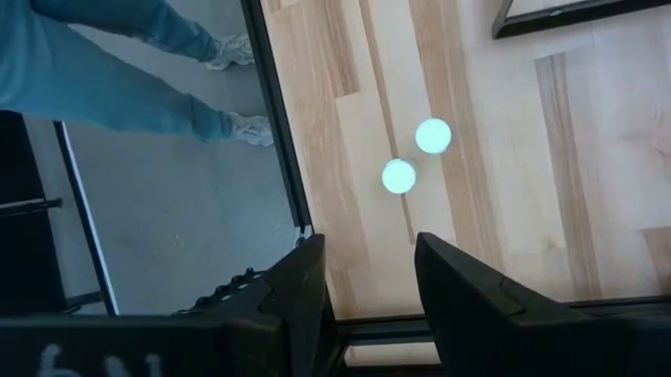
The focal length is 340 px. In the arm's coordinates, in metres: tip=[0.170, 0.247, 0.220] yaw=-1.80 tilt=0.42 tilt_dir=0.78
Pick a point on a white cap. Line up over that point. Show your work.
White cap: pixel (399, 174)
Spot straight below the gripper: (435, 178)
Error right in the picture ≈ -0.023 m
Error up in the picture ≈ 0.009 m
Picture right, in the arm's axes = (cos(yaw), sin(yaw)) = (cos(-1.80), sin(-1.80)) = (-0.227, -0.974)
Picture up, in the arm's axes = (-sin(yaw), cos(yaw)) = (0.974, -0.227)
Move = error right × picture right + error up × picture up = -0.023 × (-0.227, -0.974) + 0.009 × (0.974, -0.227) = (0.014, 0.020) m
Target = tip + move = (0.170, 0.247) + (0.014, 0.020) = (0.184, 0.267) m
Distance to move = √(0.014² + 0.020²) = 0.024 m
Lined up before moving (within 0.02 m)? 0.024 ≥ 0.02, so no
